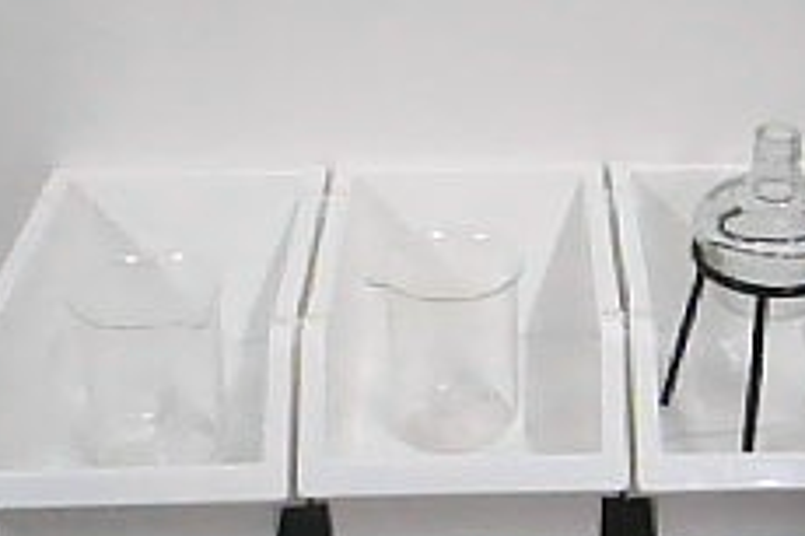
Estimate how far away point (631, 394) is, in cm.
81.5
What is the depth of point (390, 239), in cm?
99.0
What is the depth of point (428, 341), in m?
0.993
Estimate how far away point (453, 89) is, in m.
0.969
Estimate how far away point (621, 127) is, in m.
0.985
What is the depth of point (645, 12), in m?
0.958
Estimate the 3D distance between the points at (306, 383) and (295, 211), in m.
0.179
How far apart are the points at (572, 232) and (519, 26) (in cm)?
12.4
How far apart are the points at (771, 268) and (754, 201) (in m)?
0.043
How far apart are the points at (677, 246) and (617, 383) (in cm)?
19.3
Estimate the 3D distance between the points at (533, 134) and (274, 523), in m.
0.278
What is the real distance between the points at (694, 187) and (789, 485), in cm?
22.5
